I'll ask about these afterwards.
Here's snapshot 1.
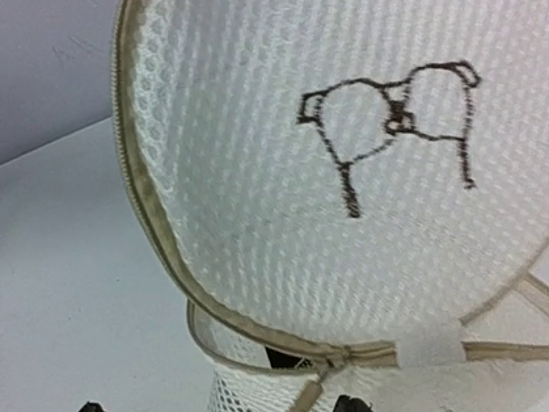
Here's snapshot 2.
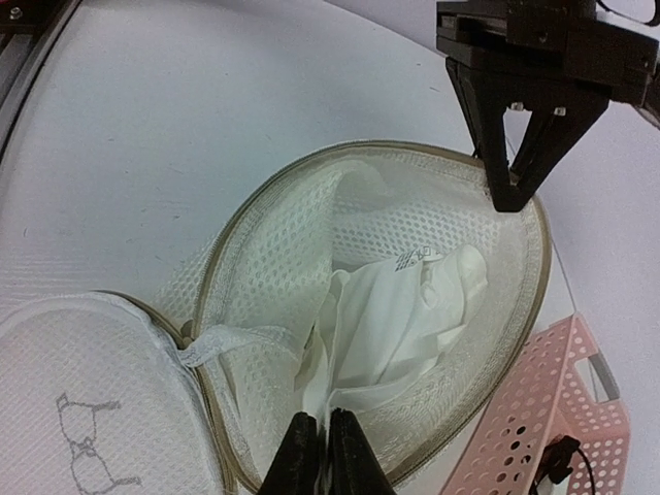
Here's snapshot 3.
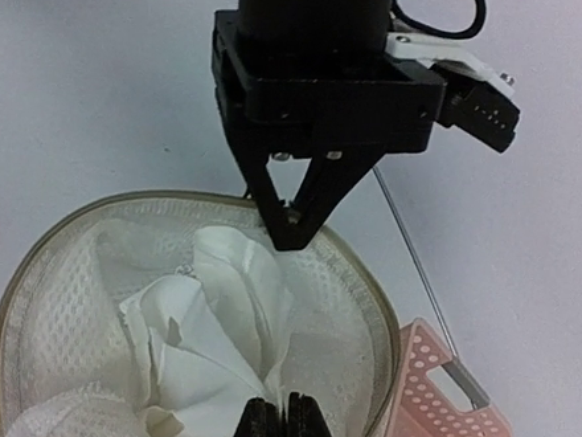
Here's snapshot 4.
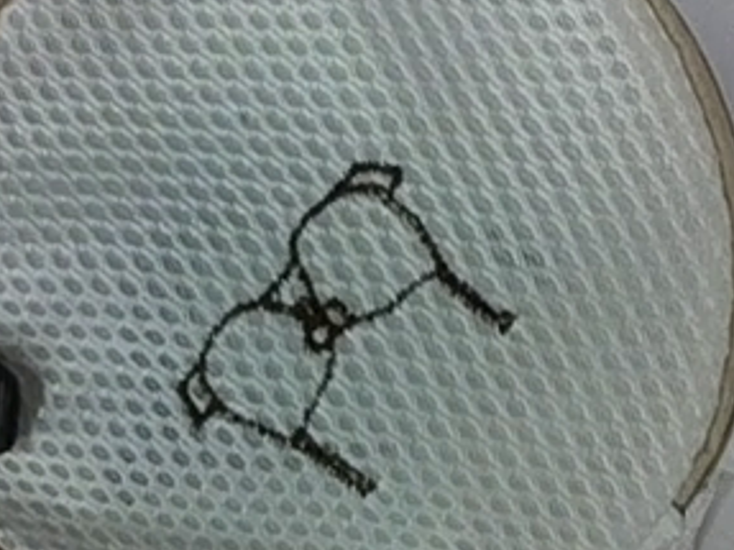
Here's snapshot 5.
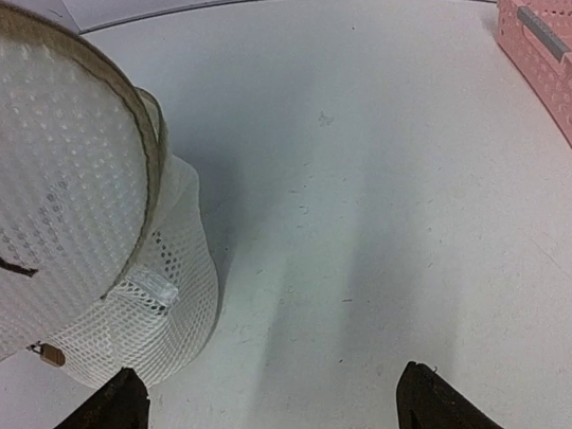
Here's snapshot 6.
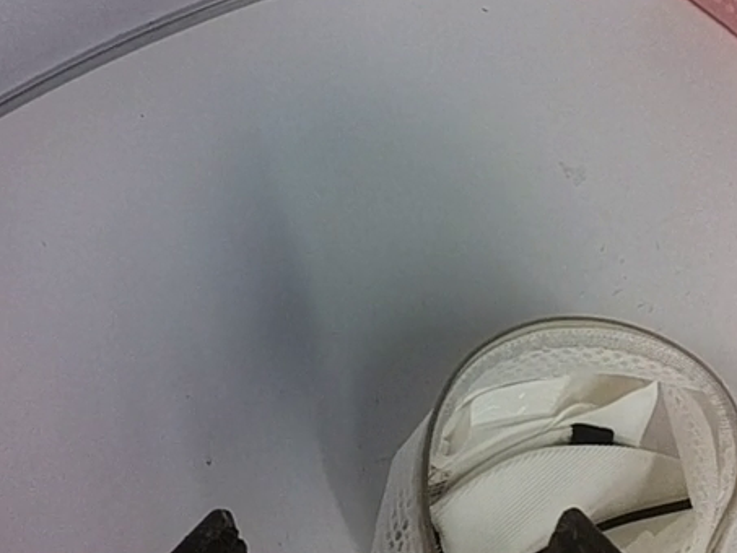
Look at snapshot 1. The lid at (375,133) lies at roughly 12 cm from the camera.
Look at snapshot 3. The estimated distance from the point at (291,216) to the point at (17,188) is 19 cm.
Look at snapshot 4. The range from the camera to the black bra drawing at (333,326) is 16 cm.
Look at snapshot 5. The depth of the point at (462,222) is 26 cm.
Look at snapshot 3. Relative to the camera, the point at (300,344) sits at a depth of 21 cm.
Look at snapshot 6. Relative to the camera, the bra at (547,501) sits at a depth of 22 cm.
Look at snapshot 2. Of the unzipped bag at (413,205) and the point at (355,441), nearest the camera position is the point at (355,441).
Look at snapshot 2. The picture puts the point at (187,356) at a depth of 19 cm.
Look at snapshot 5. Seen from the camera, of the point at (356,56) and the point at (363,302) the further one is the point at (356,56).
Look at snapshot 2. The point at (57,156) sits 20 cm from the camera.
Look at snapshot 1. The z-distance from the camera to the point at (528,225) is 13 cm.
